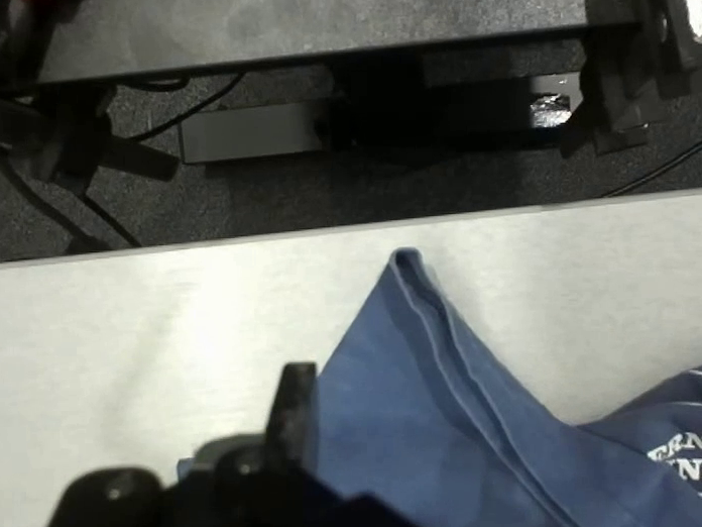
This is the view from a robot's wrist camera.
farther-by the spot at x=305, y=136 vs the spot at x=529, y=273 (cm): 69.0
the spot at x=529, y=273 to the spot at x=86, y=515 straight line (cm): 23.7
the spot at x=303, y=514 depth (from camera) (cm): 9.5
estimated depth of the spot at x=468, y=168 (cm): 103.8
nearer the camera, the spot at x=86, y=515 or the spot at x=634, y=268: spot at x=86, y=515
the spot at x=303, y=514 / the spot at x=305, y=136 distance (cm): 92.8
